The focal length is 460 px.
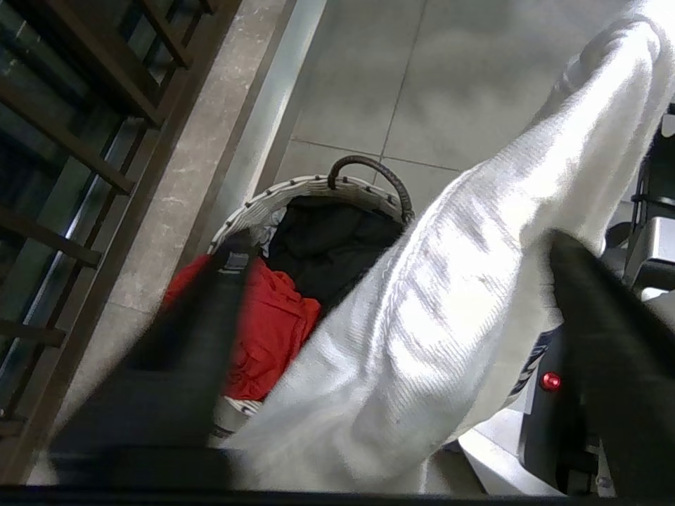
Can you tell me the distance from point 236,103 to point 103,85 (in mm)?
224

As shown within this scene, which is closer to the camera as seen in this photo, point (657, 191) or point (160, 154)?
point (657, 191)

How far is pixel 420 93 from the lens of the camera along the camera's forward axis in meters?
1.128

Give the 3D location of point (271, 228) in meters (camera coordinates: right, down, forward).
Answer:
(-0.111, -0.041, 0.790)

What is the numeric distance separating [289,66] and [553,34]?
2.185ft

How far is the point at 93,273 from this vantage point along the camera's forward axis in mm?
759

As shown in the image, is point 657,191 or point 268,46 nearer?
point 657,191

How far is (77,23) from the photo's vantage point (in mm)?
621

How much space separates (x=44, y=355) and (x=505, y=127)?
1022 mm

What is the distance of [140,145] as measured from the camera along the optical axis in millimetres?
812

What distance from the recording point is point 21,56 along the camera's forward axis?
61.4 centimetres

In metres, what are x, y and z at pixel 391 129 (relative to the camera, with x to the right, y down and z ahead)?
(0.134, -0.299, 1.110)

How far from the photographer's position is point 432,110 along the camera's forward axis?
1.109 meters

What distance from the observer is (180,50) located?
0.813 m

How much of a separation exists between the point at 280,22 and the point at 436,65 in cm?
41.9

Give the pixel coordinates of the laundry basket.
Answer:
(305, 190)

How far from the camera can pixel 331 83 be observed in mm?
1174

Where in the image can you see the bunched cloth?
[444,295]
